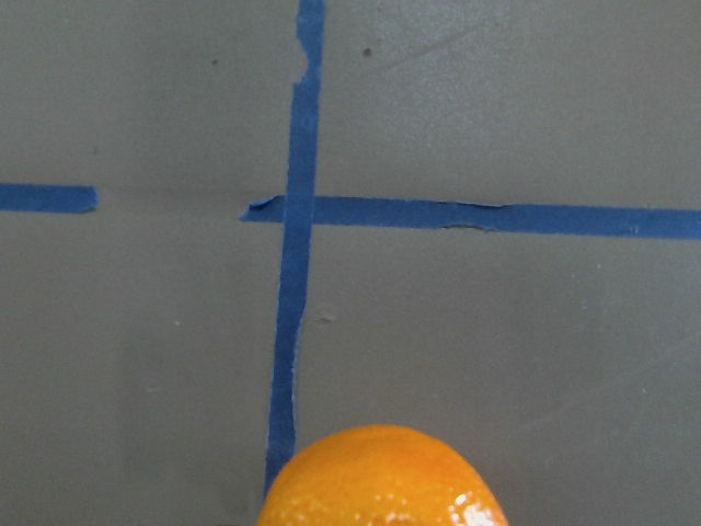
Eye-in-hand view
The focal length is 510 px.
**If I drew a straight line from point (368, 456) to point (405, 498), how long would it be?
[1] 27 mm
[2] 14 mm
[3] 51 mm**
[2]

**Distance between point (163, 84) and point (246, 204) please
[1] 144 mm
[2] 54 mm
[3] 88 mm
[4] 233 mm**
[2]

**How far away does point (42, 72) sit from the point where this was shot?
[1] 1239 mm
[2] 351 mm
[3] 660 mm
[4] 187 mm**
[4]

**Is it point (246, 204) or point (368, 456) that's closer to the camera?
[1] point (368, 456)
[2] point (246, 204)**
[1]

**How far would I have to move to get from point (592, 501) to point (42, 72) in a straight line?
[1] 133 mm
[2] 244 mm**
[2]

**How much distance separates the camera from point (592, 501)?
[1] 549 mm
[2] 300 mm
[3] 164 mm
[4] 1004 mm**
[3]

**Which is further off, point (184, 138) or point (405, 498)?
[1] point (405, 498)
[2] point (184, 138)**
[2]

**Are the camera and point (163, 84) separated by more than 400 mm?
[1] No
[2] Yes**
[1]

